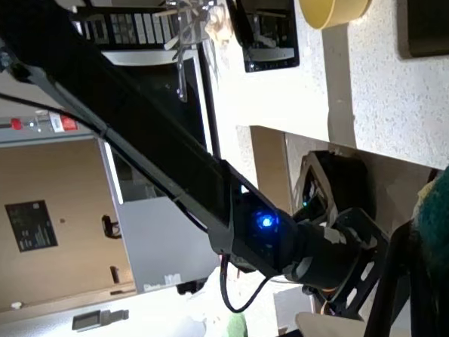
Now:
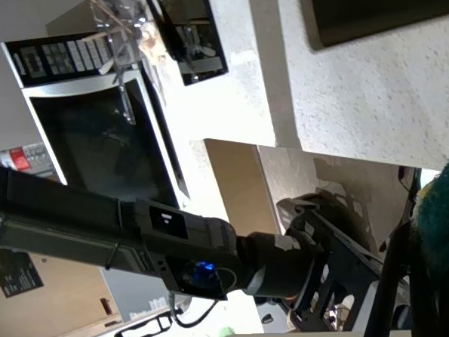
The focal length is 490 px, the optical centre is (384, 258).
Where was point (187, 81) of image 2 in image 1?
[247, 68]
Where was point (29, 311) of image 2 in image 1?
[40, 269]
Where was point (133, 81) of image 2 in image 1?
[190, 61]
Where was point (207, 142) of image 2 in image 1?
[253, 129]
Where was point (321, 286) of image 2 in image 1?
[361, 283]
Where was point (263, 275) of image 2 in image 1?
[309, 263]
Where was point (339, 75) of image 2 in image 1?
[426, 85]
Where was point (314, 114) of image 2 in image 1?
[390, 118]
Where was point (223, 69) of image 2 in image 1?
[292, 62]
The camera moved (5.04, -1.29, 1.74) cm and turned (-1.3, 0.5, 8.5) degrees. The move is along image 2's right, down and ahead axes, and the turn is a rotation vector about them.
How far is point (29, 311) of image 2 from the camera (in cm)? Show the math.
In image 1: (40, 269)
Lens distortion: small
Without the rotation = (40, 269) rotated by (1.3, -0.5, -8.5) degrees = (39, 309)
Disparity in x = 39 - 29 = 10 px
Pixels from centre = 39 - 384 = -345 px
Depth = (focal length · move right - pixels from centre · move ahead) / disparity = (490 · 5.04 - (-345) · 1.74) / 10 = (2469.6 - (-600.3)) / 10 = 3069.9 / 10 = 307.0 cm
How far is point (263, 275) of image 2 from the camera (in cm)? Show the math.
In image 1: (309, 263)
Lens distortion: small
Without the rotation = (309, 263) rotated by (1.3, -0.5, -8.5) degrees = (305, 263)
Disparity in x = 305 - 263 = 42 px
Pixels from centre = 305 - 384 = -79 px
Depth = (focal length · move right - pixels from centre · move ahead) / disparity = (490 · 5.04 - (-79) · 1.74) / 42 = (2469.6 - (-137.46)) / 42 = 2607.06 / 42 = 62.1 cm
